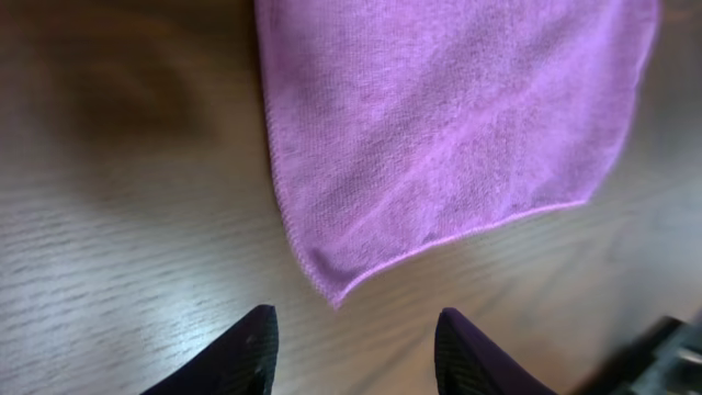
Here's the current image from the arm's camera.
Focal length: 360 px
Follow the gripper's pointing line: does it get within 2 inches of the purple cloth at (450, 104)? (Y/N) N
